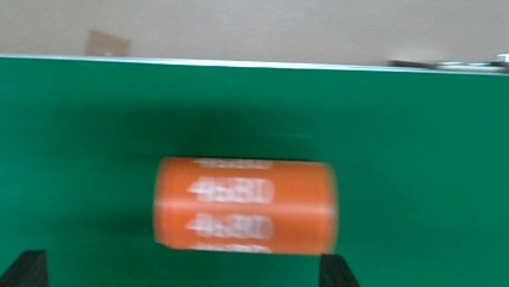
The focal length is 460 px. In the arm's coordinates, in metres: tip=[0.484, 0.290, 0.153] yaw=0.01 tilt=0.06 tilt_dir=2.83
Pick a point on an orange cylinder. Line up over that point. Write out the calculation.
Orange cylinder: at (253, 206)
Going straight down, the gripper lands at: (196, 230)
Offset right in the picture: about 0.024 m
Offset up in the picture: about 0.011 m
Picture right, in the arm's axes = (cos(yaw), sin(yaw)) = (cos(0.01), sin(0.01)) = (1.000, 0.010)
Picture up, in the arm's axes = (-sin(yaw), cos(yaw)) = (-0.010, 1.000)
Move = offset right * picture right + offset up * picture up = 0.024 * (1.000, 0.010) + 0.011 * (-0.010, 1.000) = (0.024, 0.011) m
Goal = tip + move = (0.484, 0.290) + (0.024, 0.011) = (0.508, 0.301) m
Distance to move = sqrt(0.024^2 + 0.011^2) = 0.026 m
Already lined up (within 0.02 m)? 0.026 >= 0.02, so no
